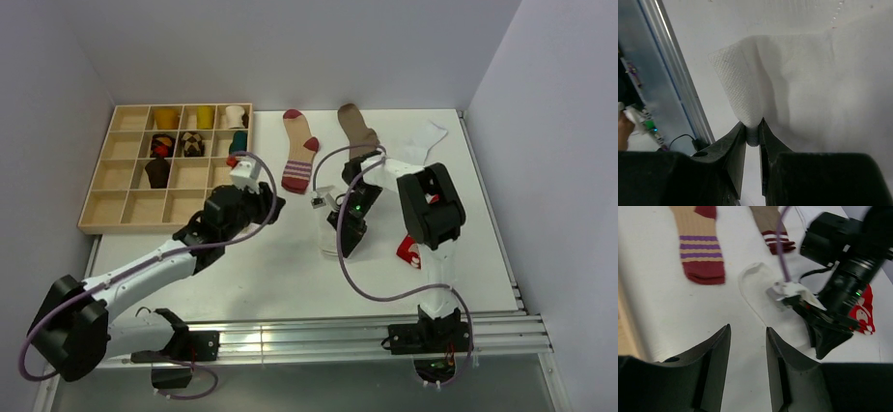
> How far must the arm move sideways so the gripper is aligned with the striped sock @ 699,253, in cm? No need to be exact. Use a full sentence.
The TCP must translate sideways to align with the striped sock @ 699,253, by 11 cm left.
